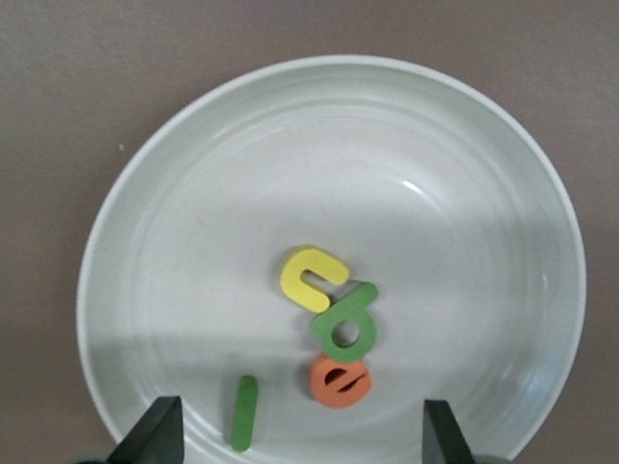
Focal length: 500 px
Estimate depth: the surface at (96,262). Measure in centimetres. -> around 18.1 centimetres
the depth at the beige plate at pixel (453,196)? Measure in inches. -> around 8.2 inches
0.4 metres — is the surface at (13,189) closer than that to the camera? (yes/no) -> yes
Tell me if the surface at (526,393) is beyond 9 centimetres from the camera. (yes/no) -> yes
